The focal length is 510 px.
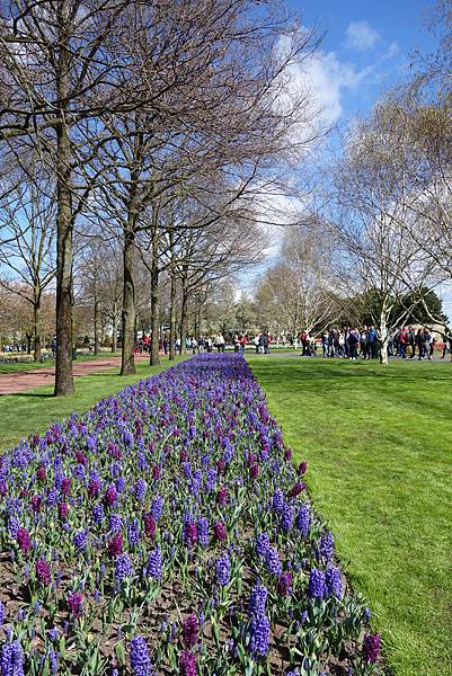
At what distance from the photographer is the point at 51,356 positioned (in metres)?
41.4

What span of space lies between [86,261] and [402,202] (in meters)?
28.4

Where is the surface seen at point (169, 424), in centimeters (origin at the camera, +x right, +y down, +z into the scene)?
(-76, 117, 695)

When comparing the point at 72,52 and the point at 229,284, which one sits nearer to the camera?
the point at 72,52

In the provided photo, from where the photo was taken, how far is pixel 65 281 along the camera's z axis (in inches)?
476

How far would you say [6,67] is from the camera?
6363 mm

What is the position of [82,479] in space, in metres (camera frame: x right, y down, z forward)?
(-1.27, 1.25, 4.53)

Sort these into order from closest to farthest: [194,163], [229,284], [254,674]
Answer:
1. [254,674]
2. [194,163]
3. [229,284]

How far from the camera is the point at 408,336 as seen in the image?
34156 millimetres

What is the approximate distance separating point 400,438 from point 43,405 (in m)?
7.08

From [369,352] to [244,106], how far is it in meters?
27.4

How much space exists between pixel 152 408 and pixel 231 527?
461 centimetres

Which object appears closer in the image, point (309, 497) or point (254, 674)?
point (254, 674)

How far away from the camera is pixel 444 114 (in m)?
14.1

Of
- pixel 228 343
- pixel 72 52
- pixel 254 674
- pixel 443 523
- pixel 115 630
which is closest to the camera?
pixel 254 674

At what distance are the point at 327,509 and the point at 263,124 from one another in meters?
6.24

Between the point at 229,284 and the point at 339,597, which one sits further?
the point at 229,284

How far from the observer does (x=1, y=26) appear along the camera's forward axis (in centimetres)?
593

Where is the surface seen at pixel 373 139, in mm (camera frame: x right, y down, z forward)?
(5313, -7158, 18422)

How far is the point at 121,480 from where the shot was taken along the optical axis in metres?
4.24

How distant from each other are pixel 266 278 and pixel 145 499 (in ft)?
191

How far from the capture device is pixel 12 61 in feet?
19.6

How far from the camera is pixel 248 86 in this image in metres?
7.35
